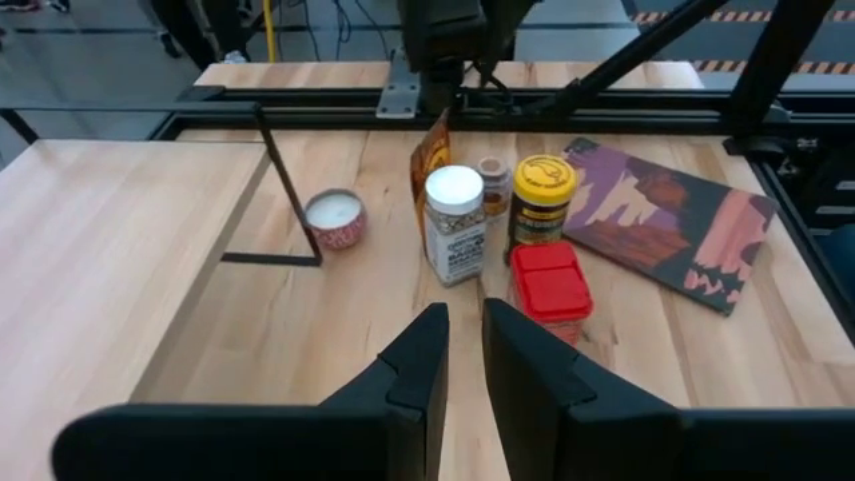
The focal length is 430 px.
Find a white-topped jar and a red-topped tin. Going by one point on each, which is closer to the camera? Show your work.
White-topped jar: pixel (456, 218), depth ≈ 34.1 cm
Red-topped tin: pixel (553, 294), depth ≈ 29.8 cm
Compare the depths: 29.8 < 34.1
Closer: red-topped tin
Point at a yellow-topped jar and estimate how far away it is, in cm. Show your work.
Pixel: (544, 175)
Opposite edges: (510, 204), (567, 211)
Apparent size = √((567 − 510)² + (211 − 204)²) = 57 px
True size ≈ 4.5 cm
Depth = focal length × true size / apparent size = 430 × 4.5 / 57 = 33.9 cm
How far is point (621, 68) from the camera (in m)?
0.48
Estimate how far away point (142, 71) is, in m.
2.30
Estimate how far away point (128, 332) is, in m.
0.22
